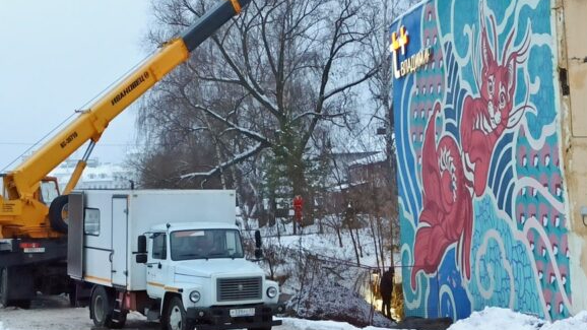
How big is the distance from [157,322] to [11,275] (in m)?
7.20

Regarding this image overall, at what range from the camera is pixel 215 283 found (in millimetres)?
14989

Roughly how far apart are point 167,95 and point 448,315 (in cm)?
2536

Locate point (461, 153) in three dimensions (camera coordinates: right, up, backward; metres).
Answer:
(3.49, 0.23, -18.52)

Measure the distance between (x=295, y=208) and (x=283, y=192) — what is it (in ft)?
5.19

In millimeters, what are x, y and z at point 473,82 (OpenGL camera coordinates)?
(3608, 1648, -17841)

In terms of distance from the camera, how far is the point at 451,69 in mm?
18876

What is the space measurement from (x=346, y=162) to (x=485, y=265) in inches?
985

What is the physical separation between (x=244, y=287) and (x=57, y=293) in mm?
9455

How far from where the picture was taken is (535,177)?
50.9 ft

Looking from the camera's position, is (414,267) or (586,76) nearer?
(586,76)

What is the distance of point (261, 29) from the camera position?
42575mm

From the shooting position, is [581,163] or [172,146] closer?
[581,163]

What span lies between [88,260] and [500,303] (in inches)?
334

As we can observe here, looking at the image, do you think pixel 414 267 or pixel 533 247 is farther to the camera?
pixel 414 267

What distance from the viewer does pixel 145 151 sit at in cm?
4492

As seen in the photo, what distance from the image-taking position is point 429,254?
2055 centimetres

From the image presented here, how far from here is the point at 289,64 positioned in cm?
4307

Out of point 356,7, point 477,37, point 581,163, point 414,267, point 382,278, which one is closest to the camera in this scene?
point 581,163

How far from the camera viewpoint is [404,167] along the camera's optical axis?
21891 mm

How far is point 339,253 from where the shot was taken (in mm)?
34711

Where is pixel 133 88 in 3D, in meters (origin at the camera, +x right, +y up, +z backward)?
(-4.26, 2.03, -23.54)

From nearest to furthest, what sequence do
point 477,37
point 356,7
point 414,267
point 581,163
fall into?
point 581,163 → point 477,37 → point 414,267 → point 356,7
